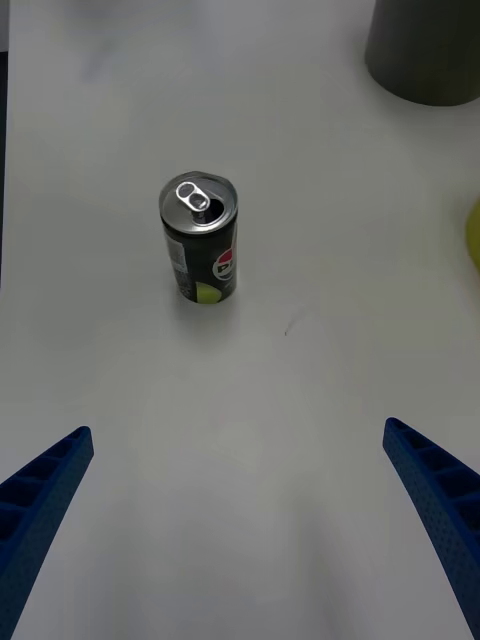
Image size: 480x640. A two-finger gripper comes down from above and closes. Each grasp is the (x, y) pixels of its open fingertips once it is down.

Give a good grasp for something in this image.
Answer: [[148, 229], [251, 224]]

